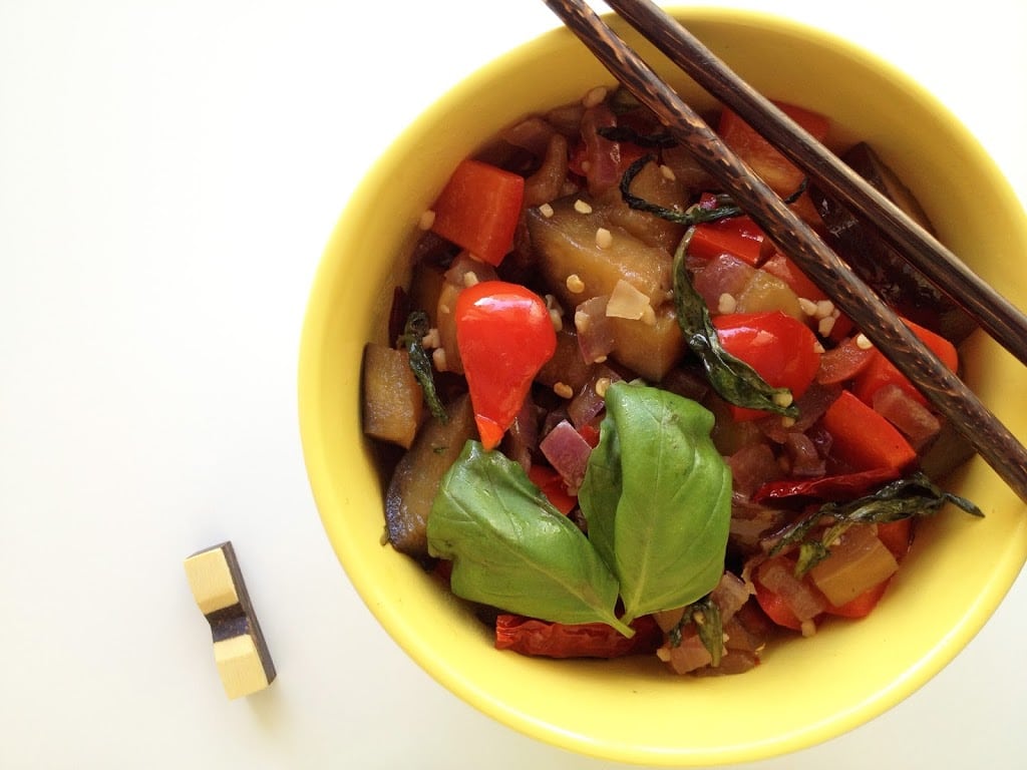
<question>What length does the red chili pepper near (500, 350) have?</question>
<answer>Lengthwise, the red chili pepper near (500, 350) comes in at around 34 mm.</answer>
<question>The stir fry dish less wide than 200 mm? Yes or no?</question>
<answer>yes</answer>
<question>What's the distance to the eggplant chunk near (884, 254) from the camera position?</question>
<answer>The distance between the camera and the eggplant chunk near (884, 254) comes out to 296 mm.</answer>
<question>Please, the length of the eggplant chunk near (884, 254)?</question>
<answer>From one end to the other, the eggplant chunk near (884, 254) is roughly 47 mm.</answer>
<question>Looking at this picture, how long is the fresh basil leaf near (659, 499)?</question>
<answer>The maximum extent of the fresh basil leaf near (659, 499) is roughly 44 mm.</answer>
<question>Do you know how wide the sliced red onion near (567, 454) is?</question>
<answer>The sliced red onion near (567, 454) has a width of 10 mm.</answer>
